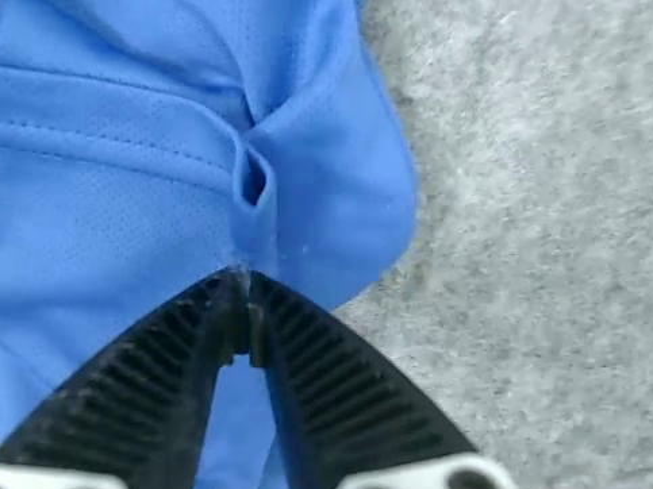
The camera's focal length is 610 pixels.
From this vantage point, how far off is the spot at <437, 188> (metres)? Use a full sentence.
The distance between the lens and the spot at <437, 188> is 0.169 m.

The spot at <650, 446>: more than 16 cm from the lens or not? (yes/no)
yes

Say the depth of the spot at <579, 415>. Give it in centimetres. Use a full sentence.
Looking through the camera, the spot at <579, 415> is about 21.4 cm away.

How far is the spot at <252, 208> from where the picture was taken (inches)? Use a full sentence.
The z-distance from the camera to the spot at <252, 208> is 5.3 in.

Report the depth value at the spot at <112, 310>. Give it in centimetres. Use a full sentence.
From the viewpoint of this photo, the spot at <112, 310> is 15.2 cm away.

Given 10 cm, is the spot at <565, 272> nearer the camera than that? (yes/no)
no

